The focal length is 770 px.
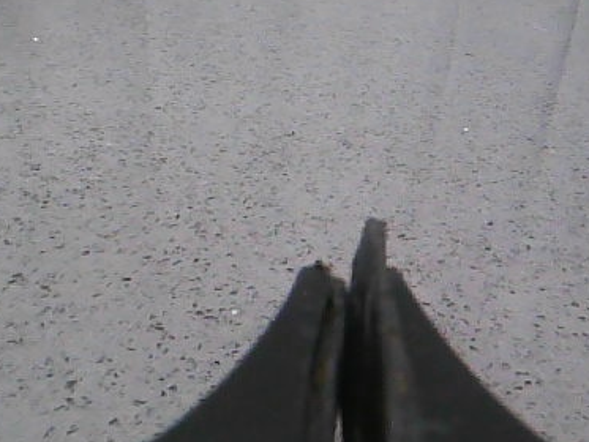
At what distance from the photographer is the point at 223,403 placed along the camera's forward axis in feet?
0.268

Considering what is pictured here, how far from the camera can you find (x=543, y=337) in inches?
9.91

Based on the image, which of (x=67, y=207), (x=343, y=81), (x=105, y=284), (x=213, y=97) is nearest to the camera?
(x=105, y=284)

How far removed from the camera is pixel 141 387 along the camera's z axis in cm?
22.3

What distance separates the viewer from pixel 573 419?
22.1 centimetres

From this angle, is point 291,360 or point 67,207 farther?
point 67,207

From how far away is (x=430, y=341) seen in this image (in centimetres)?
9.6

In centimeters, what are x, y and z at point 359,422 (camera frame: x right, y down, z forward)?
(0.9, 2.6, 10.4)

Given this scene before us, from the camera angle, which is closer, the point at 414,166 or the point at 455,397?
the point at 455,397

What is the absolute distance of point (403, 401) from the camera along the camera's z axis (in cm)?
8.1

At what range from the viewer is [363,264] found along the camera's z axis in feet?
0.399

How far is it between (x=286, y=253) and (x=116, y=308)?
6.4 centimetres

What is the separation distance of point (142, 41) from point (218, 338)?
0.940ft

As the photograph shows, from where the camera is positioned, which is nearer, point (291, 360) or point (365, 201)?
point (291, 360)

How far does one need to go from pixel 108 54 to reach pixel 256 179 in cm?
17.1

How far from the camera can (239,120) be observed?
15.16 inches

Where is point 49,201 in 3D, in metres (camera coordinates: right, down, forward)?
(-0.093, -0.008, 0.305)

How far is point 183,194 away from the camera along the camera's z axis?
1.036 ft

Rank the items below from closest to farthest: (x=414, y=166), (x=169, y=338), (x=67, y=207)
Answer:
(x=169, y=338)
(x=67, y=207)
(x=414, y=166)

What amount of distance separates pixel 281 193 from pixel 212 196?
0.028 meters

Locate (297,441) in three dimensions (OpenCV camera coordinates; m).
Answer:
(0.000, 0.020, 0.072)

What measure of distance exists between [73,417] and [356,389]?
12.5cm

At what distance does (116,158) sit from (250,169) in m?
0.057
